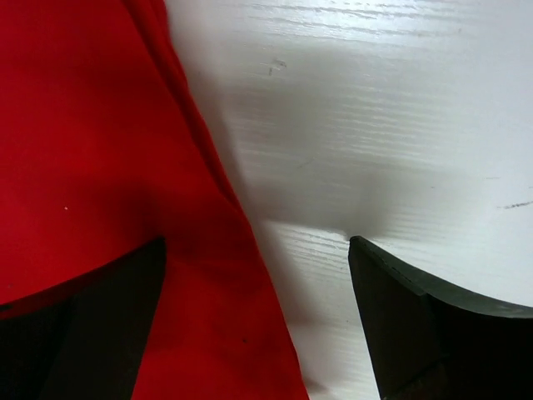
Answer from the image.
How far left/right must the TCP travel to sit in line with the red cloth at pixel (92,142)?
Probably 2.8 in left.
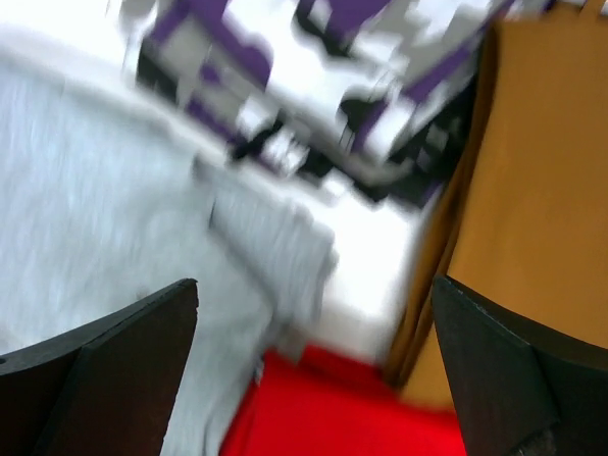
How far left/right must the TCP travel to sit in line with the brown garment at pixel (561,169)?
Probably 5.5 in right.
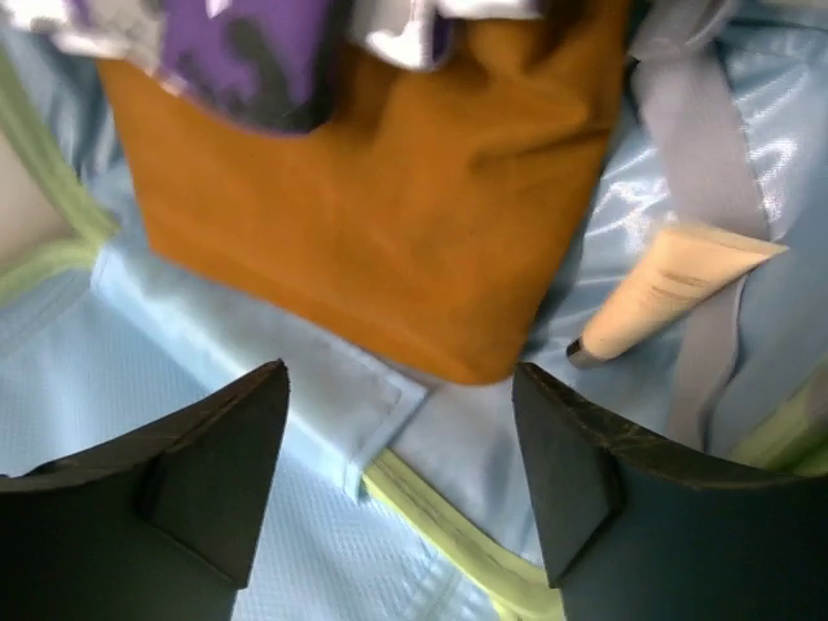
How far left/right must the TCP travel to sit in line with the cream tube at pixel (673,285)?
Probably 3.2 in right.
